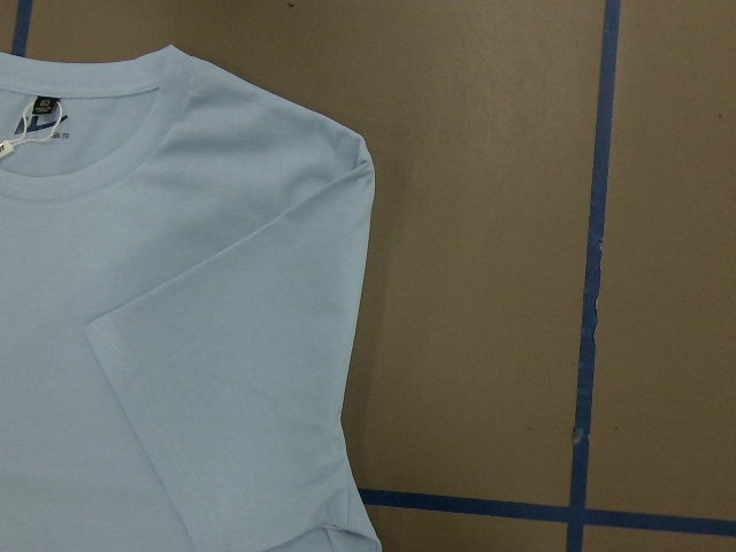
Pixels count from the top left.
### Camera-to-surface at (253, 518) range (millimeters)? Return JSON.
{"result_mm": 334}

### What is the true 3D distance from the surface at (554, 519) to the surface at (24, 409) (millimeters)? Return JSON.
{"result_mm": 349}

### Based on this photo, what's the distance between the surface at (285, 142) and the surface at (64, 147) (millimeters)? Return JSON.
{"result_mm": 150}

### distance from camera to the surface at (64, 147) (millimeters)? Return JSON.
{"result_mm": 357}

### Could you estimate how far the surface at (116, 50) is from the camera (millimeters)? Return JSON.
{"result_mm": 360}

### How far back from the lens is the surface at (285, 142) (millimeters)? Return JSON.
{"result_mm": 351}

